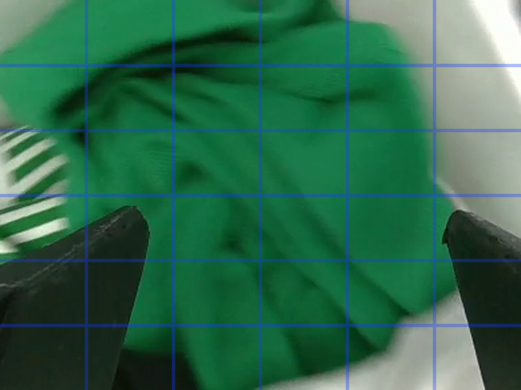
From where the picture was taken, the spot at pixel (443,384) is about 16.9 cm away.
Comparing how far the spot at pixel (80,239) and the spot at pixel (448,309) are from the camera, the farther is the spot at pixel (448,309).
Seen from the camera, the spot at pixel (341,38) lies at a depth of 19.1 cm.
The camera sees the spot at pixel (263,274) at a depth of 19.3 cm.
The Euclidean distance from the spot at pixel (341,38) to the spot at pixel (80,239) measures 12.0 cm.
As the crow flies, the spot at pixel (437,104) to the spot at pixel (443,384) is 12.3 cm.
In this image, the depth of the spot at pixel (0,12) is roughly 17.2 cm.
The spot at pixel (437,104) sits 23.2 cm from the camera.
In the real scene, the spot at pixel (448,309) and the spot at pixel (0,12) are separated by 18.5 cm, point to point.
